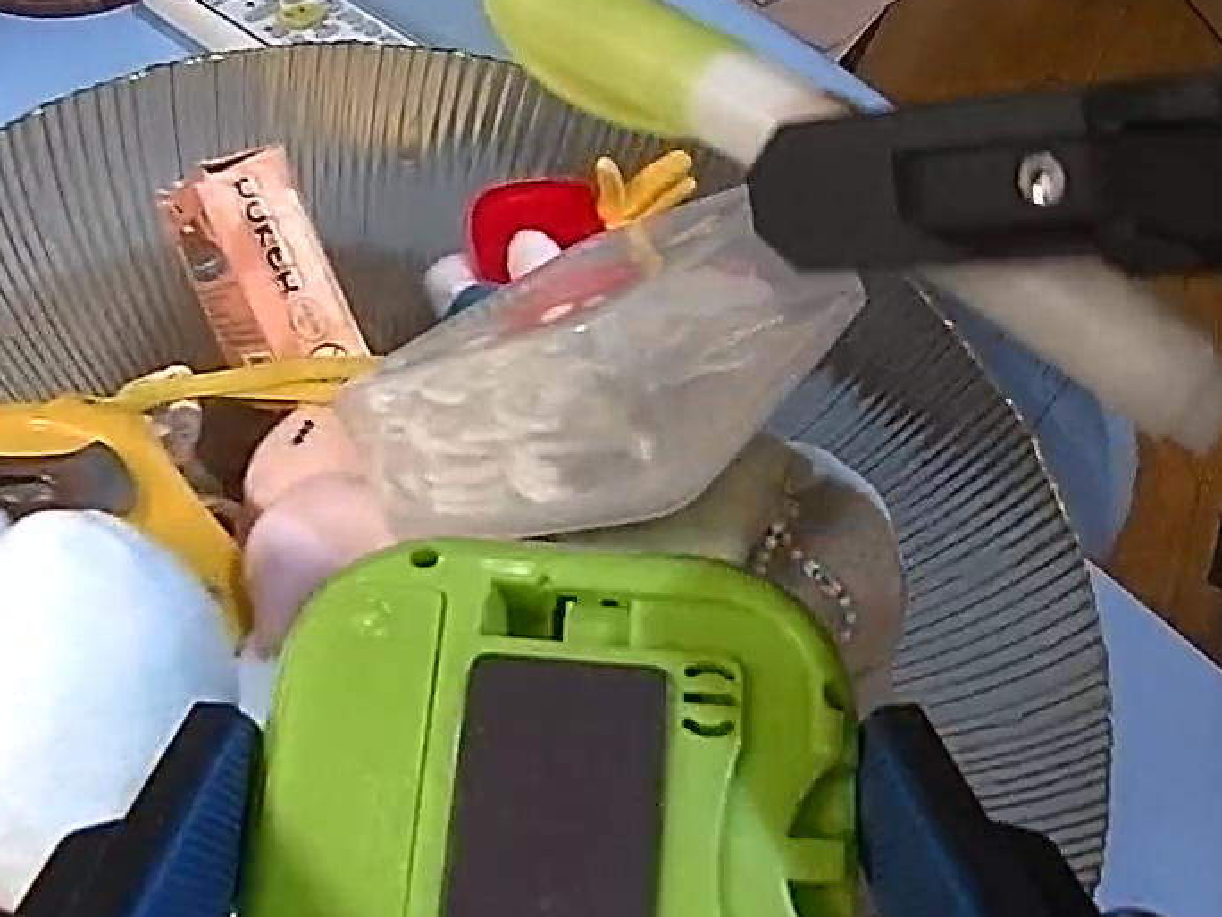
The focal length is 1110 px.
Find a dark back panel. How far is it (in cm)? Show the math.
Pixel: (551, 823)
Endpoints: (451, 836), (659, 856)
Apparent size = √((659 − 451)² + (856 − 836)²) = 209 px
Actual size ≈ 2.0 cm
Depth = focal length × actual size ÷ apparent size = 1110 × 2.0 ÷ 209 = 10.6 cm
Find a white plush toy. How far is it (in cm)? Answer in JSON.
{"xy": [33, 653], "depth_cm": 12.7}
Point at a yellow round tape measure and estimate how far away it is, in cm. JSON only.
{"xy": [33, 465], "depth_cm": 19.1}
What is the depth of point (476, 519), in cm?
16.4
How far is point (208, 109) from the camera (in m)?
0.24
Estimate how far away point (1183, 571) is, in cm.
138.5
